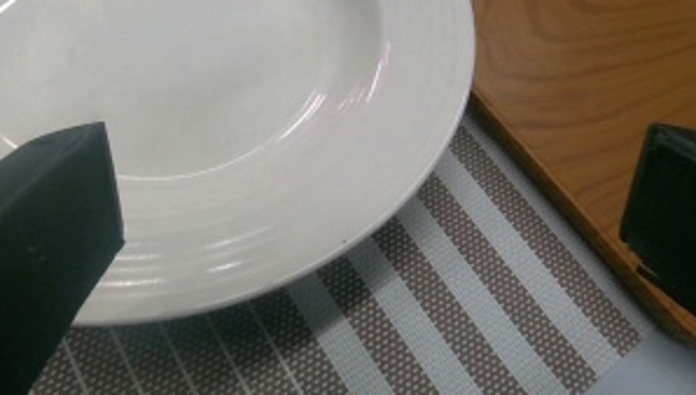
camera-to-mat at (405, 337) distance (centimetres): 15.9
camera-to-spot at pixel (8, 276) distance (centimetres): 6.1
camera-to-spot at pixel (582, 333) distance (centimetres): 16.7
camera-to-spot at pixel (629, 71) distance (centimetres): 21.2
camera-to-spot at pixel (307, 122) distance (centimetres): 17.8
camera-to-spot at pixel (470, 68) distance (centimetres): 16.4
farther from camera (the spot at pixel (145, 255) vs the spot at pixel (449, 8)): spot at pixel (449, 8)
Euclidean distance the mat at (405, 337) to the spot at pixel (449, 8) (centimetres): 11.2
